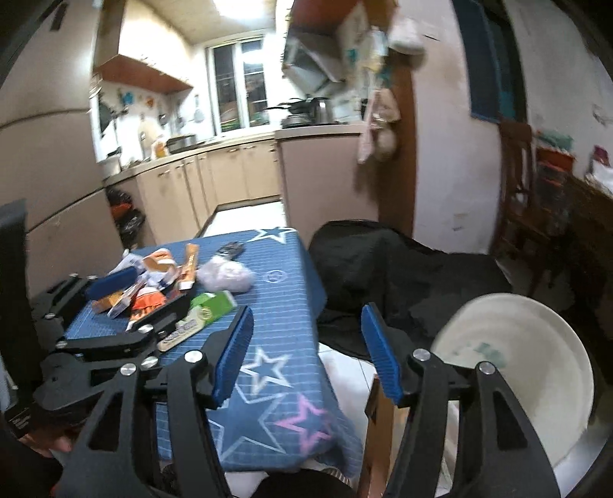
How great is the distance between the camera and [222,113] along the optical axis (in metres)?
2.523

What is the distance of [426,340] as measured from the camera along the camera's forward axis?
643mm

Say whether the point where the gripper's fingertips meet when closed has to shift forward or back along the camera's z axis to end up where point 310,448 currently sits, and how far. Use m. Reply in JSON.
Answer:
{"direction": "forward", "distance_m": 0.045}

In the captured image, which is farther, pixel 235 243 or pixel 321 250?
pixel 321 250

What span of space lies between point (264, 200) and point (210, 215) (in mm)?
679

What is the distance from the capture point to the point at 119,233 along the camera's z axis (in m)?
0.942

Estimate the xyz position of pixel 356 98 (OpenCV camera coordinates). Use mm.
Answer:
(307, -1010, 1265)

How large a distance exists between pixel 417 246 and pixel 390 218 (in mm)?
231

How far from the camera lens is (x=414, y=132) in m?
0.814

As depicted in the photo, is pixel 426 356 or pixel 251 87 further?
pixel 251 87

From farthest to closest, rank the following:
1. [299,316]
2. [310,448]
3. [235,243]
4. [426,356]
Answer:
[235,243]
[299,316]
[310,448]
[426,356]

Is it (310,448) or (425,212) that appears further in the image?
(425,212)

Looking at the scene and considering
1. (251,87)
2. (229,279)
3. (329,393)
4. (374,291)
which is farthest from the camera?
(251,87)

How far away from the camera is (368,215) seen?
4.224ft

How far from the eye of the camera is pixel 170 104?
83.84 inches

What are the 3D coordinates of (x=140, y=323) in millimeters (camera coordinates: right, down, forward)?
(-105, 44, 114)

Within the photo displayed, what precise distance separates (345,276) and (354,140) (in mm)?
684

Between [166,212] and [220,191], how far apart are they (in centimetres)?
130.6

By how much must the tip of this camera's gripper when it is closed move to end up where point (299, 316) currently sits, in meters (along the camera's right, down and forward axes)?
(-0.016, 0.058, 0.214)

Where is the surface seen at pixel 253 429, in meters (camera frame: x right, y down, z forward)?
(-0.059, 0.186, 0.192)

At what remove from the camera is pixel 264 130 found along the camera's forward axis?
106.07 inches

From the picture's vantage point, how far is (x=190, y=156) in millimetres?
1813

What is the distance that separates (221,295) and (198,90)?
3059mm

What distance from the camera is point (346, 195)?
121.5 centimetres

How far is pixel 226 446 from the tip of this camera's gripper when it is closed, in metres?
0.190

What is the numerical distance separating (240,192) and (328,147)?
1.784 m

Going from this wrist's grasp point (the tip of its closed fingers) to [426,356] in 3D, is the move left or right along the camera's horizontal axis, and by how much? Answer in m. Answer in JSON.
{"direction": "right", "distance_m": 0.043}
